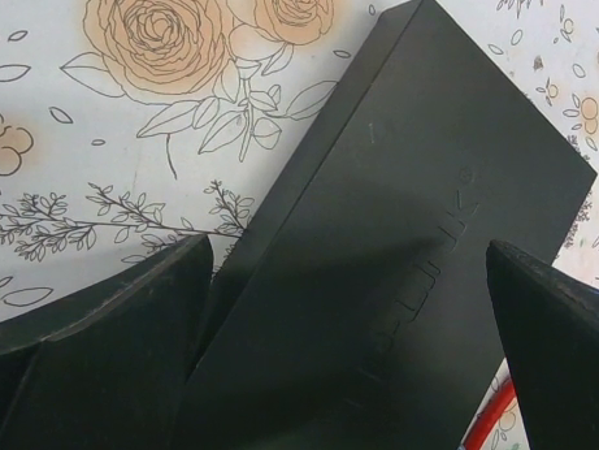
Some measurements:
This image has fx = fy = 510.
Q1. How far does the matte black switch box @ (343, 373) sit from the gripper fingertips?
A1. About 36 millimeters.

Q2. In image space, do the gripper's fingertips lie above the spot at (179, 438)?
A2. Yes.

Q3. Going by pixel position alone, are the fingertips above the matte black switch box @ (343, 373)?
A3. Yes.

